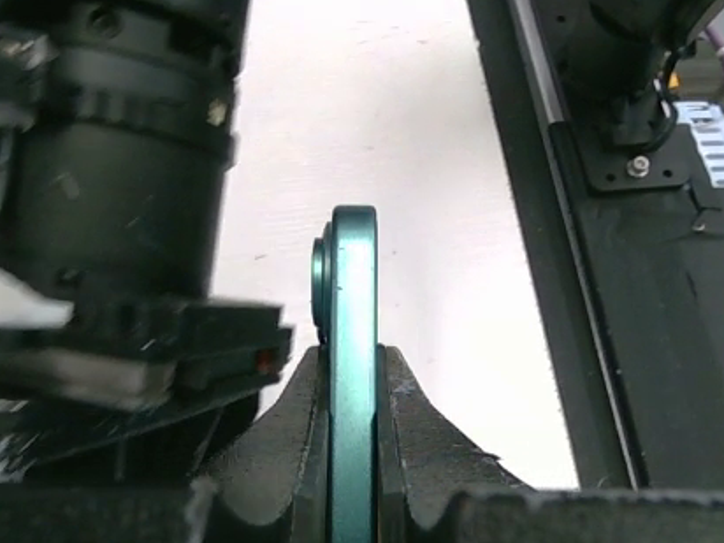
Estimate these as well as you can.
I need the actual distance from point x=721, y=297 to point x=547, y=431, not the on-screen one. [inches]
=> 5.7 inches
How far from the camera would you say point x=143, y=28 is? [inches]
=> 5.1 inches
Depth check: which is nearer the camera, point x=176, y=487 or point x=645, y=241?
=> point x=176, y=487
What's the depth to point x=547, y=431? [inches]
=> 15.4 inches
